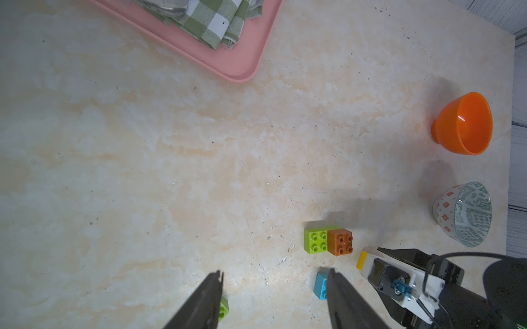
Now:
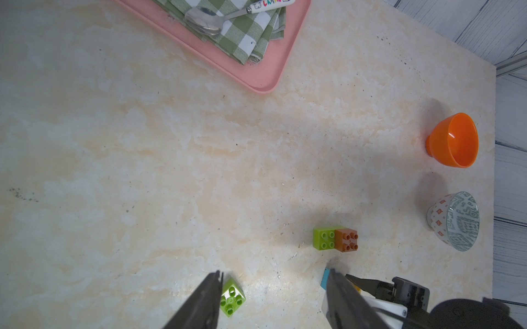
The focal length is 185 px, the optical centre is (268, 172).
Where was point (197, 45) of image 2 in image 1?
[160, 30]
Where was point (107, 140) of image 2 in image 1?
[61, 146]
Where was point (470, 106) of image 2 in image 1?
[484, 83]
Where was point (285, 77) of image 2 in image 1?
[267, 62]
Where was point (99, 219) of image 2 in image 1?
[59, 234]
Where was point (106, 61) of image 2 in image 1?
[51, 54]
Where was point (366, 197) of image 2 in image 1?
[364, 192]
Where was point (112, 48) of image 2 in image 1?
[58, 38]
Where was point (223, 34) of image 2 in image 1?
[189, 14]
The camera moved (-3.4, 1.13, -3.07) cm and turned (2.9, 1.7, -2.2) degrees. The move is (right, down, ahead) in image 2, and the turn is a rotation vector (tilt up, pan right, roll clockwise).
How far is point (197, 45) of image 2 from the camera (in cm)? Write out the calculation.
Match in image 1: (160, 30)
Lens distortion: small, but non-square pixels can throw off triangulation
Estimated depth ≈ 26.7 cm
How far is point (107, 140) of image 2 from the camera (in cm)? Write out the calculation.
Match in image 1: (61, 146)
Lens distortion: small
Corrected for the turn = (61, 146) rotated by (-2.9, -1.7, 2.2) degrees = (51, 147)
Parallax in x = 51 − 107 = -56 px
Pixels from centre = 51 − 268 = -217 px
Depth = (focal length × move right − pixels from centre × move ahead) / parallax = (185 × (-3.4) − (-217) × (-3.07)) / (-56) = (-629 − 666.19) / (-56) = -1295.19 / (-56) = 23.1 cm
